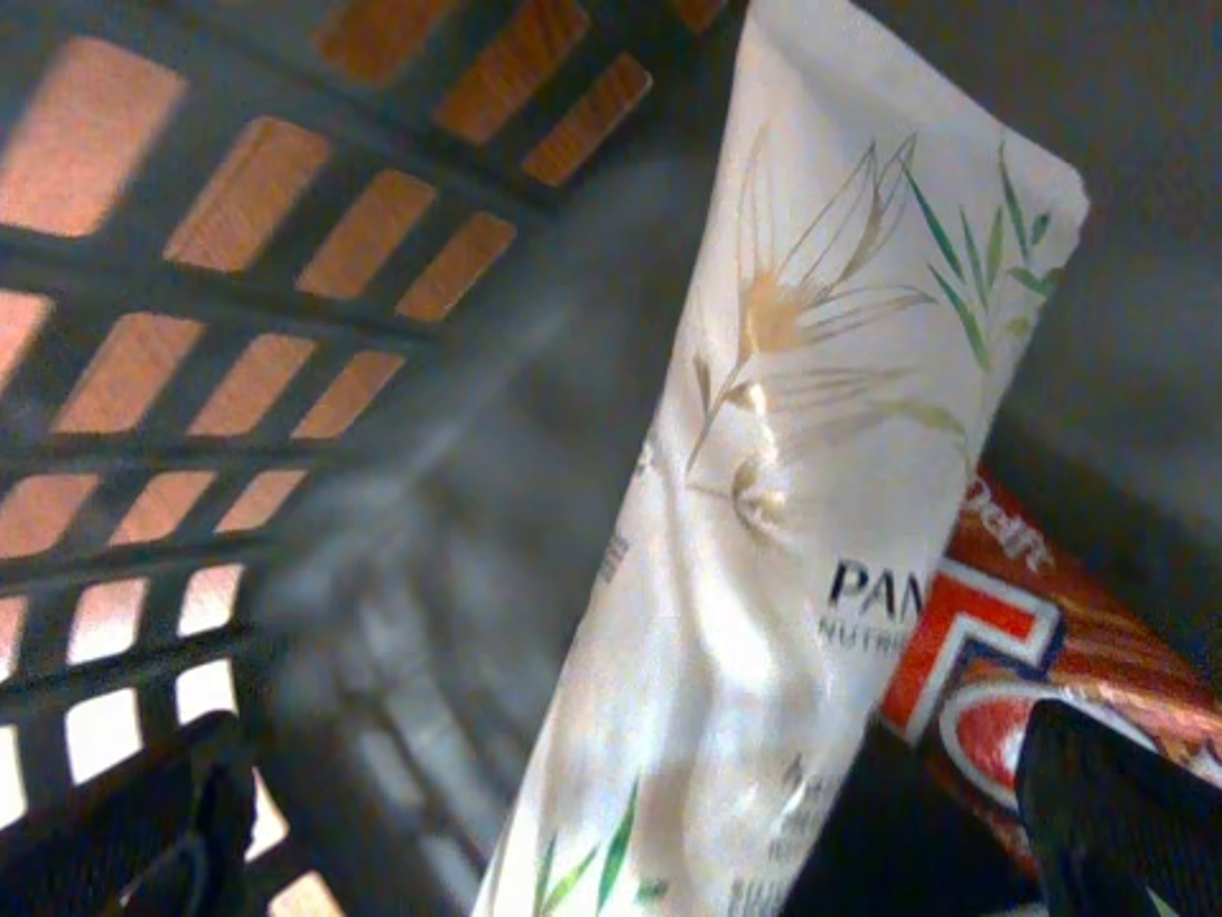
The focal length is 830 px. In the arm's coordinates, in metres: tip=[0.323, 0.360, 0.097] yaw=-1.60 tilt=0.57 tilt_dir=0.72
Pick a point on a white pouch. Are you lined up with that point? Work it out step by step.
White pouch: at (897, 215)
Spot straight below the gripper: (698, 695)
Error right in the image ≈ 0.025 m
Error up in the image ≈ 0.064 m
Image right, in the arm's axes = (cos(yaw), sin(yaw)) = (cos(-1.60), sin(-1.60)) = (-0.029, -1.000)
Image up, in the arm's axes = (-sin(yaw), cos(yaw)) = (1.000, -0.029)
Move = error right × image right + error up × image up = 0.025 × (-0.029, -1.000) + 0.064 × (1.000, -0.029) = (0.063, -0.027) m
New position = tip + move = (0.323, 0.360) + (0.063, -0.027) = (0.386, 0.333) m
Distance to move = √(0.063² + (-0.027)²) = 0.069 m
Lined up (within 0.02 m)? 0.069 ≥ 0.02, so no
